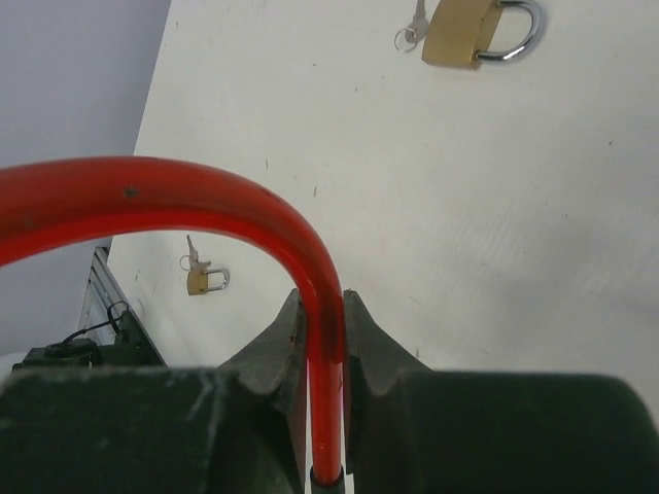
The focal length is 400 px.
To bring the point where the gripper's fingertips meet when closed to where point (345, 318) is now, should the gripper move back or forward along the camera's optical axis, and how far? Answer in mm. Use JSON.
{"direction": "back", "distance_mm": 38}

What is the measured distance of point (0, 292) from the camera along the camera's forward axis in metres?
0.714

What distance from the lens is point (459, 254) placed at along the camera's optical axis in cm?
26.2

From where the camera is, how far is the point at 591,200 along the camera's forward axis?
0.213 meters

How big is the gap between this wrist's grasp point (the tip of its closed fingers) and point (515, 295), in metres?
0.141

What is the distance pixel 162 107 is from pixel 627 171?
1.976 feet

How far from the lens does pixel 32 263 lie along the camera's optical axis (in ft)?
2.384

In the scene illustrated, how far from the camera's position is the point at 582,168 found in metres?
0.217

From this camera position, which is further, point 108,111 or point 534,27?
point 108,111

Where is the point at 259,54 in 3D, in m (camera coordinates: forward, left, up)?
(0.436, 0.078, 0.214)

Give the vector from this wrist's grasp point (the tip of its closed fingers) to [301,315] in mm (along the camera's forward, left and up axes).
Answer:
(-36, 7, -1)

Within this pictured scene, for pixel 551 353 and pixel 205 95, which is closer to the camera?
pixel 551 353

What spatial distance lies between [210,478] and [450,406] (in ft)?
0.070

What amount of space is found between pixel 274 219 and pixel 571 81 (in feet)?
0.708

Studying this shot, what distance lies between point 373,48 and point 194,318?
361 millimetres

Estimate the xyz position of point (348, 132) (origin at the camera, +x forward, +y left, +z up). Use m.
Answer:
(0.338, -0.015, 0.099)

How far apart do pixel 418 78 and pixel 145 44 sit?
59.8 cm

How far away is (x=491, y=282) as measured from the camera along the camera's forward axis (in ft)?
0.809

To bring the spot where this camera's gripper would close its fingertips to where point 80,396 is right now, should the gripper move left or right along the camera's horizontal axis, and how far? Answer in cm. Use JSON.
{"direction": "left", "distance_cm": 1.9}

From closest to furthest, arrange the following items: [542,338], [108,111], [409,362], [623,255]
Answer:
[409,362], [623,255], [542,338], [108,111]

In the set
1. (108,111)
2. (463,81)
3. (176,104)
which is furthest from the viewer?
(108,111)

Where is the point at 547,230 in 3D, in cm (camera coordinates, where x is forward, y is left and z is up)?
(22.7, -12.3, 1.1)

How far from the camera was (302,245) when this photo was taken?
4.12 inches

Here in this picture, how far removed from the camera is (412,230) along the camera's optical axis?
28.8cm

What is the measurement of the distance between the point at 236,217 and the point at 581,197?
0.205m

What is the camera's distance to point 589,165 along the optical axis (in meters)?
0.215

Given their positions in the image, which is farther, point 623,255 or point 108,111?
point 108,111
